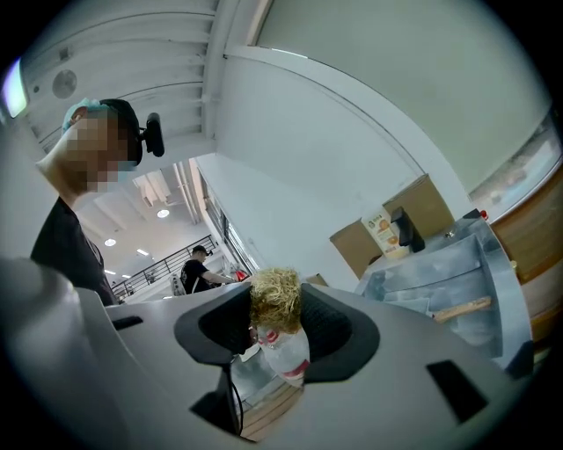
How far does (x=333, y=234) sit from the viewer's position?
781 mm

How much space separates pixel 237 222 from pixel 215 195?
88.5 centimetres

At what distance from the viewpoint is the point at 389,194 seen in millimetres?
463

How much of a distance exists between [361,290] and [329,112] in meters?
0.779

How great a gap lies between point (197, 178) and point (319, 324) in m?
5.577

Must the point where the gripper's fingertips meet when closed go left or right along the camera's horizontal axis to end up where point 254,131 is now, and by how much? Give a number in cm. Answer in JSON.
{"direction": "left", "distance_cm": 19.8}

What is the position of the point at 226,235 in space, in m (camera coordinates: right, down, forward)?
(-2.138, 0.583, 5.026)

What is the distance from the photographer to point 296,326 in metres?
0.096

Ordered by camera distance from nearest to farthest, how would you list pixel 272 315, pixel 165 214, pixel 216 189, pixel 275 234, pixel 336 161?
pixel 272 315 → pixel 336 161 → pixel 275 234 → pixel 216 189 → pixel 165 214

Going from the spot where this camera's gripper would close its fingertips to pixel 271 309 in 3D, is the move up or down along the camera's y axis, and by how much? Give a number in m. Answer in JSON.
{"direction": "down", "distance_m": 0.019}

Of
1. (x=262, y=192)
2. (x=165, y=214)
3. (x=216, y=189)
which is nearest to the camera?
(x=262, y=192)

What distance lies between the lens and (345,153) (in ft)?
1.775

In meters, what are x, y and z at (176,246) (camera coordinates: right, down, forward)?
(-5.258, 1.323, 5.648)

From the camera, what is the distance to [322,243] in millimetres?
891

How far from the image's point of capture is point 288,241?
1207mm

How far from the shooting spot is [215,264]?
20.817ft

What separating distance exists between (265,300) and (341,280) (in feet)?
3.274

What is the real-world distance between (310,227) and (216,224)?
19.488 ft

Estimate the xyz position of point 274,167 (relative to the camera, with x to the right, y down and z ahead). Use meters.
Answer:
(-0.042, -0.392, 0.942)

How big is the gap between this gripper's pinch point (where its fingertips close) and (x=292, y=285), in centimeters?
1.8

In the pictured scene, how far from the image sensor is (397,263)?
0.393 metres

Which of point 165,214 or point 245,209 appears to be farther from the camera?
point 165,214

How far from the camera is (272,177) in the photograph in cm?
101.0

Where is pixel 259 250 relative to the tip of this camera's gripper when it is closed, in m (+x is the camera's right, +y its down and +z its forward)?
(-0.299, 0.400, 1.820)

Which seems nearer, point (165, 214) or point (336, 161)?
point (336, 161)

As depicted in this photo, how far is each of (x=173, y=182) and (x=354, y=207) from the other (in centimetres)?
608.3

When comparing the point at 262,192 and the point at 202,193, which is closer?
the point at 262,192
